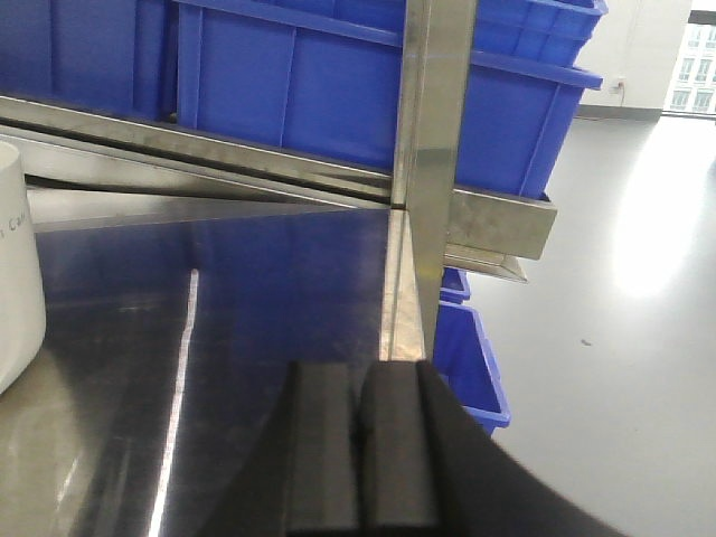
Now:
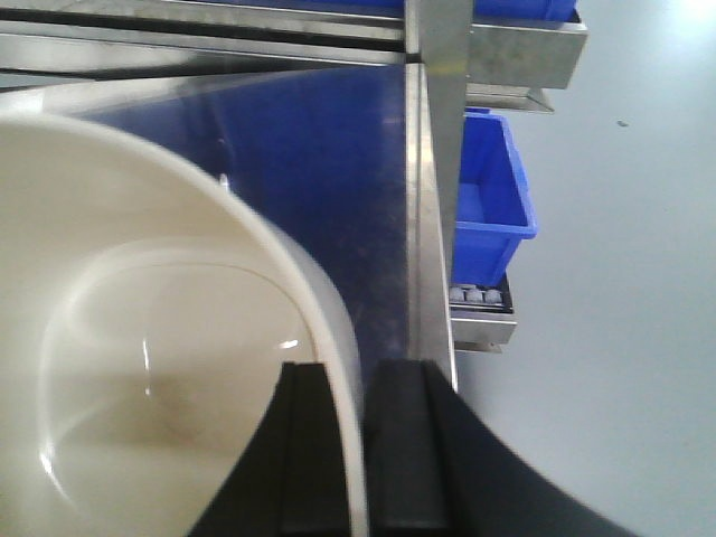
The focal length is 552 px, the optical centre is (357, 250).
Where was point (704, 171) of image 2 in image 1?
[669, 395]
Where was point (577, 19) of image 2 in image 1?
[547, 199]
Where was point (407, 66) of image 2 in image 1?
[393, 211]
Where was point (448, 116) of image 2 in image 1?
[428, 263]
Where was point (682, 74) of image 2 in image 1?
[638, 304]
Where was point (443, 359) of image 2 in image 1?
hidden
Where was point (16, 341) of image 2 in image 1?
out of view
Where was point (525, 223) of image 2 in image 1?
[498, 409]
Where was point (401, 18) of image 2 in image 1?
[389, 175]
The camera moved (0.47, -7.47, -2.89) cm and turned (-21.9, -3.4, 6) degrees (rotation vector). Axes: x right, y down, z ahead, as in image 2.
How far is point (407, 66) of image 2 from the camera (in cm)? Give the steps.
Match in image 1: (393, 211)
Lens distortion: small
With the camera's turn undone = (393, 211) rotated by (21.9, 3.4, -6) degrees = (415, -25)
Disparity in y = -25 - 66 = -91 px
Pixels from centre = -25 - 250 = -275 px
Depth = (focal length * move down - pixels from centre * move ahead) / disparity = (552 * (-7.47) - (-275) * (-2.89)) / (-91) = (-4123.44 - 794.75) / (-91) = -4918.19 / (-91) = 54.0 cm
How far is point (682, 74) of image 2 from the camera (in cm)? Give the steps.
Match in image 1: (638, 304)
Lens distortion: small
With the camera's turn undone = (638, 304) rotated by (21.9, 3.4, -6) degrees = (689, 52)
Disparity in y = 52 - 74 = -22 px
Pixels from centre = 52 - 250 = -198 px
Depth = (focal length * move down - pixels from centre * move ahead) / disparity = (552 * (-7.47) - (-198) * (-2.89)) / (-22) = (-4123.44 - 572.22) / (-22) = -4695.66 / (-22) = 213.4 cm
